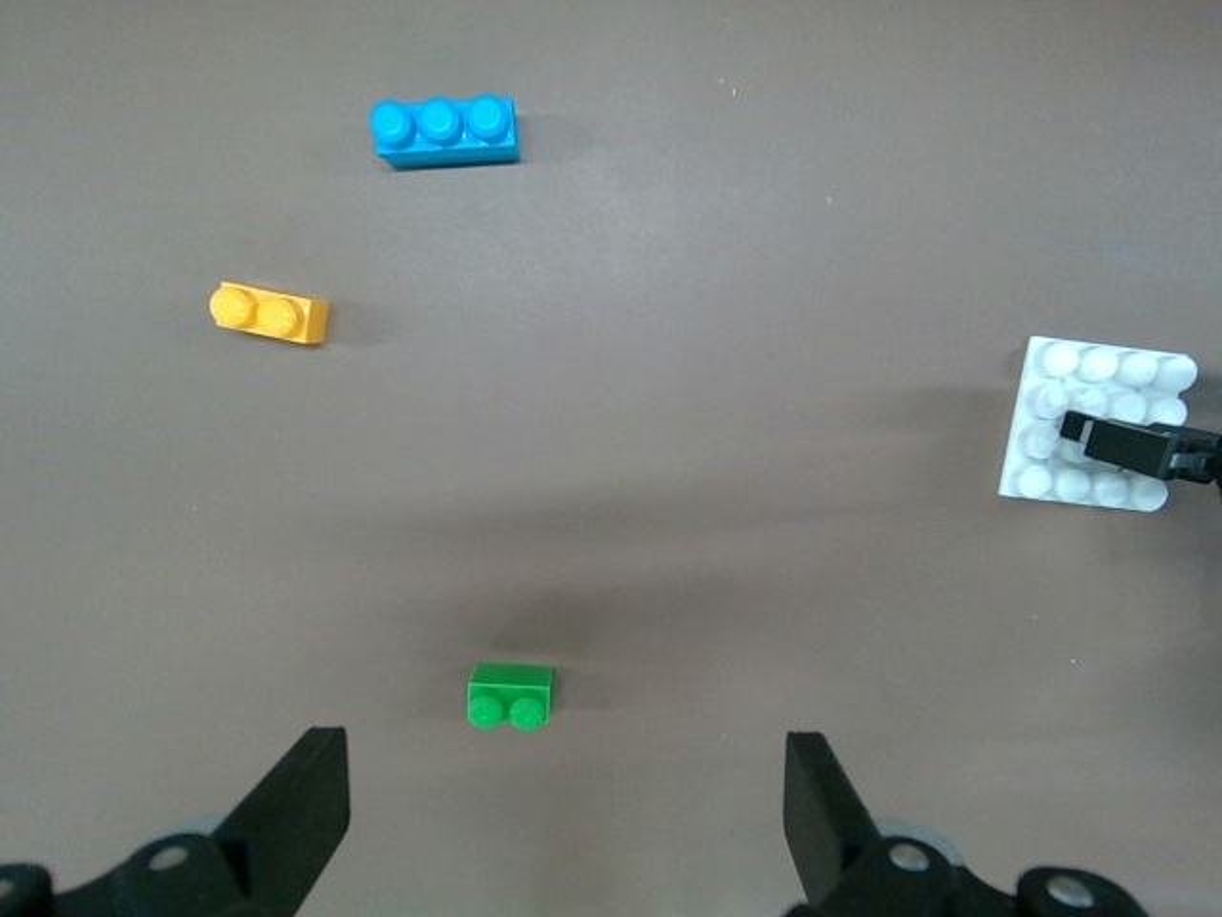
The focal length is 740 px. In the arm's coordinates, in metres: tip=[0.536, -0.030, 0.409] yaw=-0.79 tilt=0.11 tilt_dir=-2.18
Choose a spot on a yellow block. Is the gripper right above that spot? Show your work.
Yellow block: at (270, 312)
Where the gripper would land: (592, 442)
Gap right in the image ~ -0.217 m
Gap up in the image ~ 0.104 m
Image right, in the arm's axes = (cos(yaw), sin(yaw)) = (cos(-0.79), sin(-0.79)) = (0.704, -0.710)
Image up, in the arm's axes = (-sin(yaw), cos(yaw)) = (0.710, 0.704)
Move = gap right * image right + gap up * image up = -0.217 * (0.704, -0.710) + 0.104 * (0.710, 0.704) = (-0.079, 0.227) m
Goal = tip + move = (0.536, -0.030) + (-0.079, 0.227) = (0.457, 0.197) m
Distance to move = sqrt((-0.079)**2 + 0.227**2) = 0.240 m
Lined up (within 0.02 m)? 0.240 >= 0.02, so no
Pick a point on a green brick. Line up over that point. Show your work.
Green brick: at (512, 696)
Where the gripper would land: (592, 442)
Gap right in the image ~ -0.066 m
Gap up in the image ~ -0.186 m
Image right, in the arm's axes = (cos(yaw), sin(yaw)) = (cos(-0.79), sin(-0.79)) = (0.704, -0.710)
Image up, in the arm's axes = (-sin(yaw), cos(yaw)) = (0.710, 0.704)
Move = gap right * image right + gap up * image up = -0.066 * (0.704, -0.710) + (-0.186) * (0.710, 0.704) = (-0.179, -0.084) m
Goal = tip + move = (0.536, -0.030) + (-0.179, -0.084) = (0.357, -0.114) m
Distance to move = sqrt((-0.179)**2 + (-0.084)**2) = 0.198 m
Lined up to begin with (within 0.02 m)? 0.198 >= 0.02, so no
